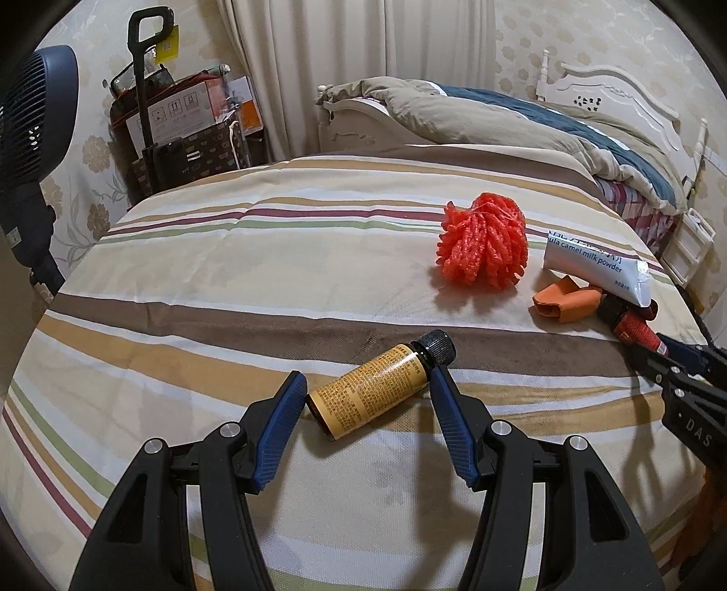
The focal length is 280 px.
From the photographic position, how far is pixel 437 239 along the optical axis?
209 mm

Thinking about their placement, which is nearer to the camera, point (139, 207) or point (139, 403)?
point (139, 403)

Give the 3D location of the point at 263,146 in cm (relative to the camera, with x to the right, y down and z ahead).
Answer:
(-64.3, -100.1, 146.6)

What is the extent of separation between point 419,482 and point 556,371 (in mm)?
99

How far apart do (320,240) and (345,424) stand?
149 mm

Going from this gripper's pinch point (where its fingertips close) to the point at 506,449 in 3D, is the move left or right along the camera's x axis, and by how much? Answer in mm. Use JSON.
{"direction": "right", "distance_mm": 40}

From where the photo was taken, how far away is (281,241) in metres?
0.215

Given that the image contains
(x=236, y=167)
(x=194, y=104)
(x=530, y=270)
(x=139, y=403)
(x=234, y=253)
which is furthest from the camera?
(x=236, y=167)

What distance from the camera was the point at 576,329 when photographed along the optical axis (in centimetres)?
14.7

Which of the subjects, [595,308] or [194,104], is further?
[194,104]

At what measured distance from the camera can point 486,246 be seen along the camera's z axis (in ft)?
0.496

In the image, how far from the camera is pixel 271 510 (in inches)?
3.60

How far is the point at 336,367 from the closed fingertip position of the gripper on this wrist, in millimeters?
18

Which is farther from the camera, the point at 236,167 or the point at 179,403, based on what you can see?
the point at 236,167

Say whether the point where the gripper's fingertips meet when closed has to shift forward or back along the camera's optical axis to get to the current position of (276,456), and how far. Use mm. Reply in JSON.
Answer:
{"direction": "back", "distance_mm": 52}

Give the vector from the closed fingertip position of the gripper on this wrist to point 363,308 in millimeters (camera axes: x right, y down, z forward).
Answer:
(-1, -33, 35)

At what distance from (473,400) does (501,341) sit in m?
0.071

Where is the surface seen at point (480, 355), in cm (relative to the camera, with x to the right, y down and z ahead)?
(6.3, 2.7, 14.1)

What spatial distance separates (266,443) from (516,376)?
126mm

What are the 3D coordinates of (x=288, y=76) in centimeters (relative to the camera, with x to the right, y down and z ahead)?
(-47.6, -142.5, 124.5)

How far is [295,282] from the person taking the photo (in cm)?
18.2

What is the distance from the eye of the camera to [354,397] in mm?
107

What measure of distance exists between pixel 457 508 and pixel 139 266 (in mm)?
315

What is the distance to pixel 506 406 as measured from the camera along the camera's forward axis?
120 mm

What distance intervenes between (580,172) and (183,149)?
865 millimetres

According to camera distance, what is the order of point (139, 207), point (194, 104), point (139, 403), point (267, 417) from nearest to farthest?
point (267, 417)
point (139, 403)
point (139, 207)
point (194, 104)

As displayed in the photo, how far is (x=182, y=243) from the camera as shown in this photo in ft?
0.744
